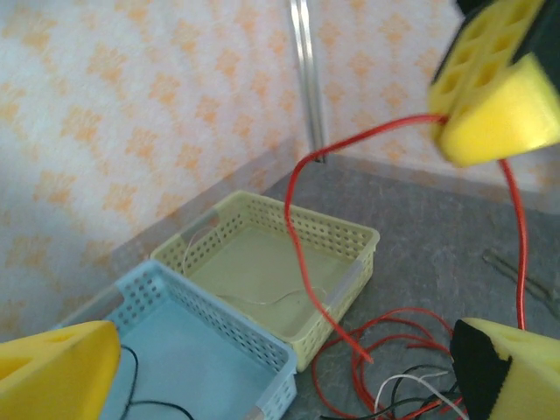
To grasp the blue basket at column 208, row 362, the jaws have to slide left.
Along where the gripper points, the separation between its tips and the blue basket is 249 millimetres.
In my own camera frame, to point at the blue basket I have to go down.
